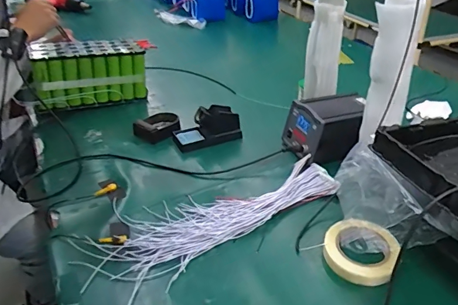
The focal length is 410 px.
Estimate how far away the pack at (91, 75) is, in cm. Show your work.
Endpoints: (28, 49), (154, 46)
Real size ≈ 34.2 cm
Apparent size = sqrt((154 - 28)^2 + (49 - 46)^2) = 126 px
Depth = focal length * real size / apparent size = 410 * 34.2 / 126 = 111.3 cm
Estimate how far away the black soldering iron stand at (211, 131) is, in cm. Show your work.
Endpoints: (172, 135), (239, 117)
Real size ≈ 16.0 cm
Apparent size = sqrt((239 - 172)^2 + (135 - 117)^2) = 69 px
Depth = focal length * real size / apparent size = 410 * 16.0 / 69 = 95.1 cm
